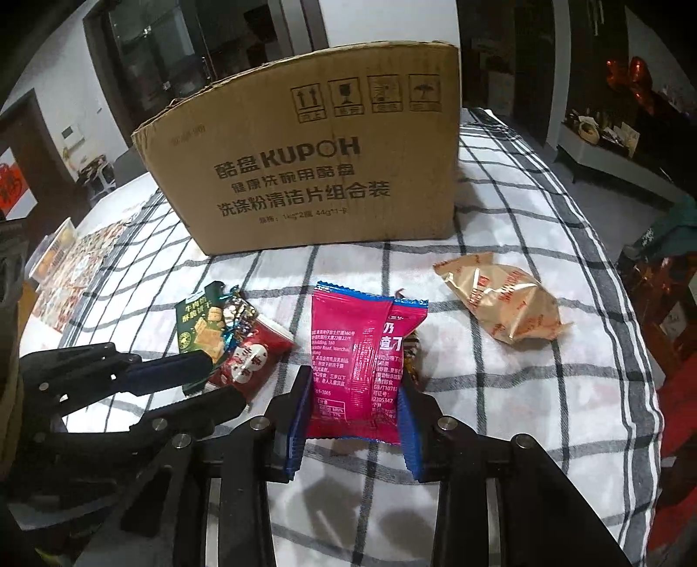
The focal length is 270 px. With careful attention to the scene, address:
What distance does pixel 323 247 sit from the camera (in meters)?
0.223

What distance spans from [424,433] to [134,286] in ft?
1.131

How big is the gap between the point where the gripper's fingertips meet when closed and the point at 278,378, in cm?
5.7

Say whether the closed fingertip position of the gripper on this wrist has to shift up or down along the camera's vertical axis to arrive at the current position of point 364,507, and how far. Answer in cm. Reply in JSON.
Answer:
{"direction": "down", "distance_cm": 7.1}

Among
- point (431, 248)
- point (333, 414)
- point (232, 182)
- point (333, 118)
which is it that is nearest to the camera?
point (333, 414)

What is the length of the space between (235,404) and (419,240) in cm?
17.7

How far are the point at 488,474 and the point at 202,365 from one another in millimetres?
148

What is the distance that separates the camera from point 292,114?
0.126 meters

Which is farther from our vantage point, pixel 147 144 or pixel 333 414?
pixel 147 144

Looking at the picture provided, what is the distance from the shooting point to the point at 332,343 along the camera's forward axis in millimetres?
115

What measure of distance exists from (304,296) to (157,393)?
147 millimetres

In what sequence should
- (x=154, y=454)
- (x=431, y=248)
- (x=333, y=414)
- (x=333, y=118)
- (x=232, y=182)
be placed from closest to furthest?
(x=154, y=454) → (x=333, y=414) → (x=333, y=118) → (x=232, y=182) → (x=431, y=248)

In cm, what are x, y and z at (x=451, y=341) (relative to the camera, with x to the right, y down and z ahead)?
(6.1, 2.5, 15.7)

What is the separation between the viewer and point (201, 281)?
0.228 meters

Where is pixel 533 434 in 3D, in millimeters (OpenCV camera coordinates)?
(103, 76, 112)

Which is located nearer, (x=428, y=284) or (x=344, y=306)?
(x=344, y=306)

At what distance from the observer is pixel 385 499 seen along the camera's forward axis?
0.362ft

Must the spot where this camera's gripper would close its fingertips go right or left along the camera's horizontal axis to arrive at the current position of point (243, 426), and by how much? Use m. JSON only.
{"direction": "left", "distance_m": 0.036}

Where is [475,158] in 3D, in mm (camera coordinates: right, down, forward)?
(159, -183, 286)

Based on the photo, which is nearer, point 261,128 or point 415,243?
point 261,128

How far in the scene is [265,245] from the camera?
0.227m

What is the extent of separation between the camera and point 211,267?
23.6cm

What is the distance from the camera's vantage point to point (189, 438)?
0.065 meters

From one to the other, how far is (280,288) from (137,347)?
0.161 metres

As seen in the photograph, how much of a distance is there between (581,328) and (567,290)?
0.034 m

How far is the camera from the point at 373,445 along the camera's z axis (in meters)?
0.129

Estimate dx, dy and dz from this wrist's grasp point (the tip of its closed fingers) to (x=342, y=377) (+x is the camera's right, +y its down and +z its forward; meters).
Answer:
(-0.005, -0.005, -0.023)
